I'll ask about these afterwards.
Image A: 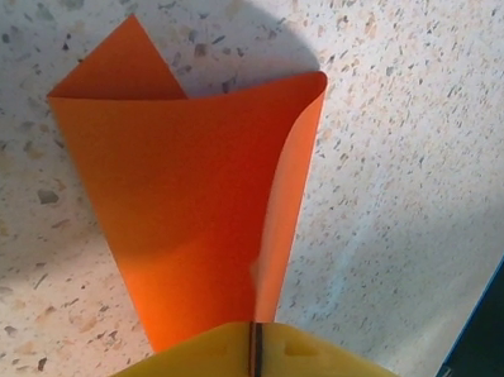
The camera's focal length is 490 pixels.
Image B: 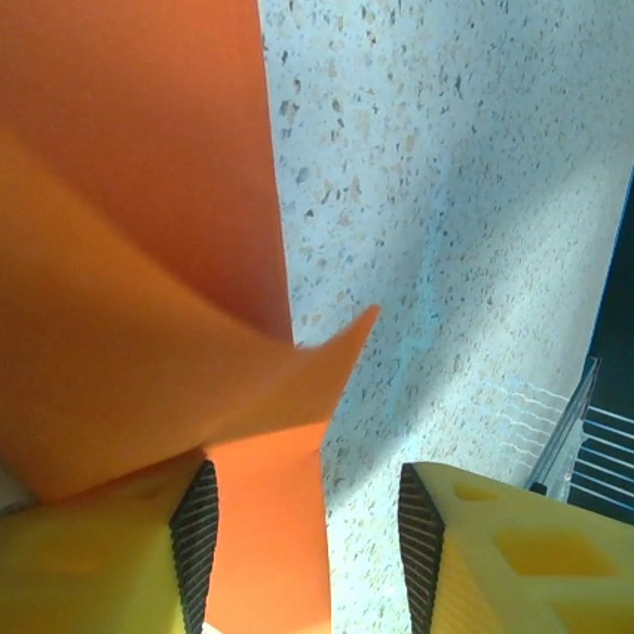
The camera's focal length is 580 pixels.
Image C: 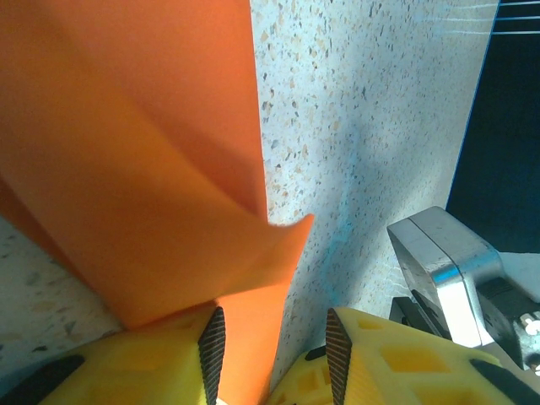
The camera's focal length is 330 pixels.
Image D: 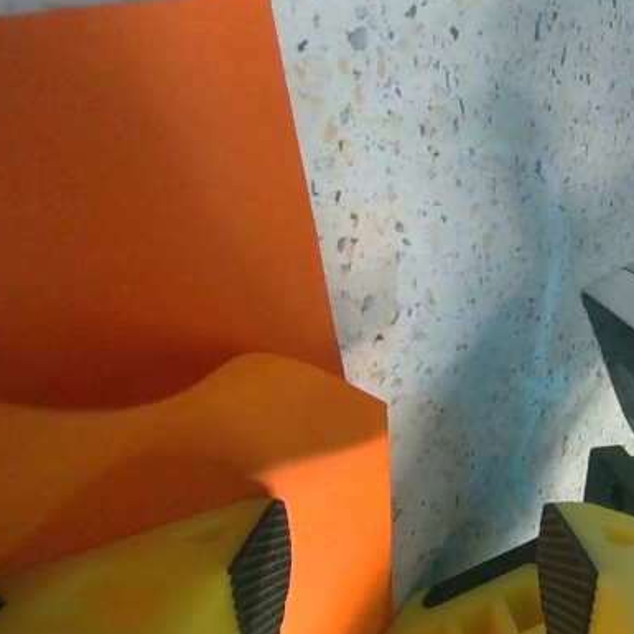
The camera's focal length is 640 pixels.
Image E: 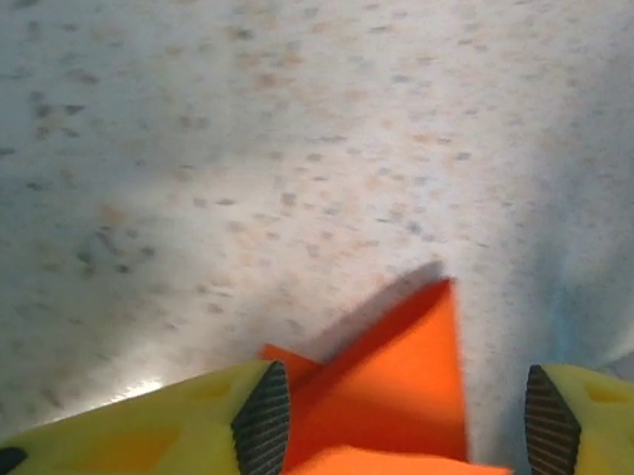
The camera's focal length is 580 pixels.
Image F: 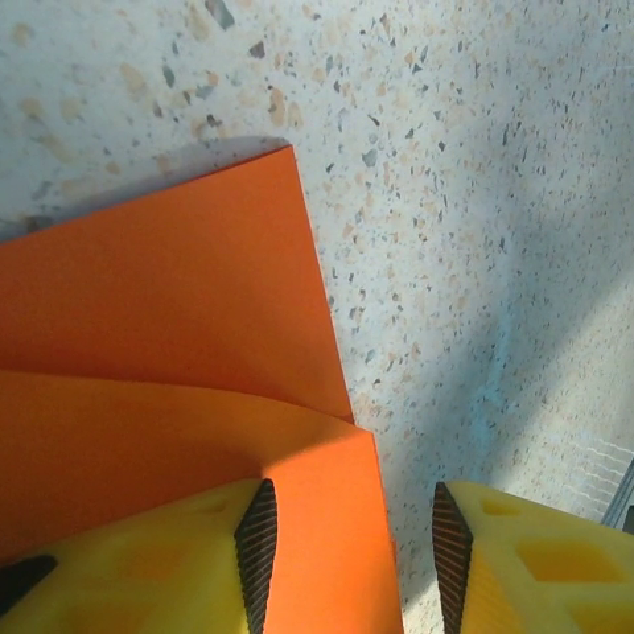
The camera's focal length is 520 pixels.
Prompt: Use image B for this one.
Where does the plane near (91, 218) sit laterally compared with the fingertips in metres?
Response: left by 0.026

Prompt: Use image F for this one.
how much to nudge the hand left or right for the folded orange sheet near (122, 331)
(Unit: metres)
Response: left by 0.031

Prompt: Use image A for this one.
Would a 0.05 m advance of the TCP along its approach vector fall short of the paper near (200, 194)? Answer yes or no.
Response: No.

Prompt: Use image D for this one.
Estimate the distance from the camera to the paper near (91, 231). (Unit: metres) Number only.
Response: 0.067

